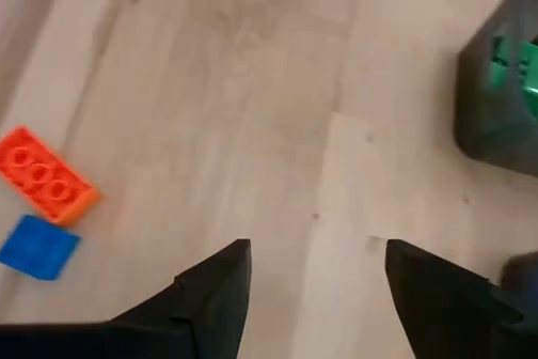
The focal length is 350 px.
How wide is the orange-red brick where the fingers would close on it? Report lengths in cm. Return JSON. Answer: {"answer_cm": 3.2}
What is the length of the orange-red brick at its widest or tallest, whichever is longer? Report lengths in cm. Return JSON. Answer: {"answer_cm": 6.8}
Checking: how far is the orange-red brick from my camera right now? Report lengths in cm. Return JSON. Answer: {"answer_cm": 22.5}
